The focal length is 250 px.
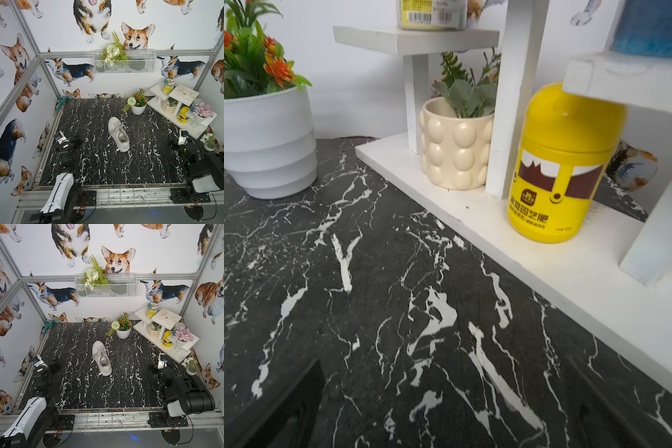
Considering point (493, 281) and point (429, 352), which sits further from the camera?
point (493, 281)

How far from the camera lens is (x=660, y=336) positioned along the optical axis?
0.608 feet

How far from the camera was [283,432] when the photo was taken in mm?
74

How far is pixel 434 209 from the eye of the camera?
0.30 m

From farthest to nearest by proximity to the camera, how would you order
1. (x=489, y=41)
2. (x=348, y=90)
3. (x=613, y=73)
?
(x=348, y=90)
(x=489, y=41)
(x=613, y=73)

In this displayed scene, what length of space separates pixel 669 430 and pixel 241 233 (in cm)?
39.7

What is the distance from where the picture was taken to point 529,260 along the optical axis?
235 millimetres

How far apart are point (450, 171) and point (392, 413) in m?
0.23

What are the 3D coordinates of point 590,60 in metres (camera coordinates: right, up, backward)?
(0.072, 0.077, -0.130)

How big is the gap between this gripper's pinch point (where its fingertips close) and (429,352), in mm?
97

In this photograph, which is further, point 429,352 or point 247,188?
point 247,188

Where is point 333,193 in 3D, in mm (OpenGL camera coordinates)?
(-156, 38, -336)

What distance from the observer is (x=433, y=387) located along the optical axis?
16.6 centimetres

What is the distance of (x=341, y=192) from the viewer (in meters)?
0.34

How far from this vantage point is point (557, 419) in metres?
0.16

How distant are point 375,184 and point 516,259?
0.729 feet

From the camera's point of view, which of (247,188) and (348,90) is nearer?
(247,188)

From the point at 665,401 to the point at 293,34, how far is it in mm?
619

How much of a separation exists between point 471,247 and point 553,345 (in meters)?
0.11

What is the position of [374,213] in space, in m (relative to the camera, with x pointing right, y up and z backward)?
(-0.091, 0.012, -0.306)

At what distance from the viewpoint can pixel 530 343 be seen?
190mm

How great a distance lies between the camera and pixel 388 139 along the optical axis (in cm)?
43.6

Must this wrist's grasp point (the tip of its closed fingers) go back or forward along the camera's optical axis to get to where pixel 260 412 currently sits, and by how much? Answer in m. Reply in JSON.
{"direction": "back", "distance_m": 0.029}

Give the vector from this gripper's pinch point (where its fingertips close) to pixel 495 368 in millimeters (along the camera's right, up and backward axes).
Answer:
(35, -43, -82)

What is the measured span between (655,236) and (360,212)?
289 millimetres

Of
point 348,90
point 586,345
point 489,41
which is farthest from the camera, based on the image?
point 348,90

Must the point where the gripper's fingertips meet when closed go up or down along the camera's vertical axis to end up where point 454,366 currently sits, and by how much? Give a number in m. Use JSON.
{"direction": "down", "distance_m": 0.042}
